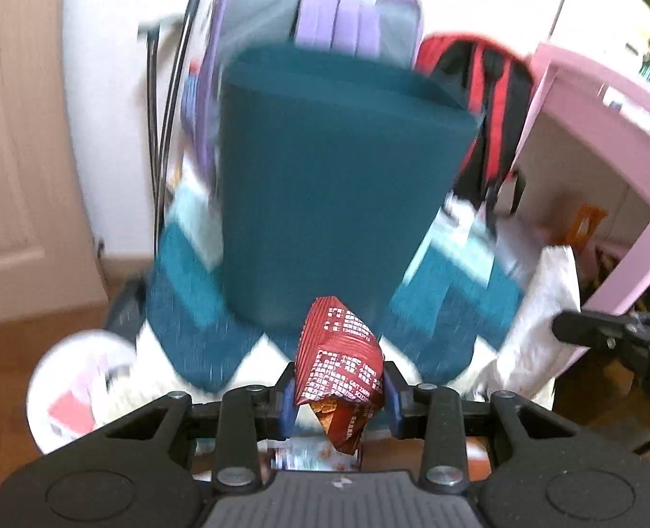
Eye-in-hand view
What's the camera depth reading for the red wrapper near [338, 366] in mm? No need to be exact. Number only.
125
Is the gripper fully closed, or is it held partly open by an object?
Held partly open by an object.
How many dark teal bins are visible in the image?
There is one dark teal bin visible.
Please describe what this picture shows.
A black robotic gripper holds a crumpled red wrapper in front of a dark teal bin, with patterned fabric, bags and other household items in the background.
